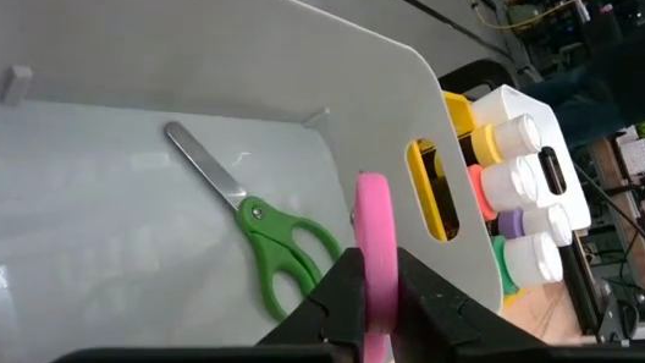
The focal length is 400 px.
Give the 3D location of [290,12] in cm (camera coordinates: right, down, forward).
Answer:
(-1.1, -6.0, 14.5)

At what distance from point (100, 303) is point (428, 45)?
291.9cm

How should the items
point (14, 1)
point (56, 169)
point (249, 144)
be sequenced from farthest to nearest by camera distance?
point (249, 144), point (56, 169), point (14, 1)

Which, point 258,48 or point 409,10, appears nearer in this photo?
point 258,48

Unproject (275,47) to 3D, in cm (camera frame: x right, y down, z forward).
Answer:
(-1.8, -5.3, 16.1)

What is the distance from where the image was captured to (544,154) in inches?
17.51

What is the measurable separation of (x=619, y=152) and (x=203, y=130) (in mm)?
1959

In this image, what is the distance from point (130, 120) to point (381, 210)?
0.401ft

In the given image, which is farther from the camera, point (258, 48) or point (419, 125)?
point (419, 125)

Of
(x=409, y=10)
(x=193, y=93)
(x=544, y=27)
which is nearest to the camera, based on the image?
(x=193, y=93)

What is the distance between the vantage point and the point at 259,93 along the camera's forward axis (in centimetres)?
19.3

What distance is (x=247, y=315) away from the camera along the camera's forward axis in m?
0.18

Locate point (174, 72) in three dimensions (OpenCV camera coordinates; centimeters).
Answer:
(-5.7, -4.2, 15.7)

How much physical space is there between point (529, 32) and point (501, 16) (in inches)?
14.03

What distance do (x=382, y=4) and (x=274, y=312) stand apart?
2.57m

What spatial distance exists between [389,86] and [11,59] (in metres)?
0.16

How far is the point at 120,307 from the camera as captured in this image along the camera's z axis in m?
0.14

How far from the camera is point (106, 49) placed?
133mm

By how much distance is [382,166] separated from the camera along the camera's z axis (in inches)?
9.15

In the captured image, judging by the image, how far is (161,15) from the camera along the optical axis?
0.414ft

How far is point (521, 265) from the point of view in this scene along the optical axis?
202mm

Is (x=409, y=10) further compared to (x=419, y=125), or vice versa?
(x=409, y=10)

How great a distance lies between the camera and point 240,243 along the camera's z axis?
188 millimetres
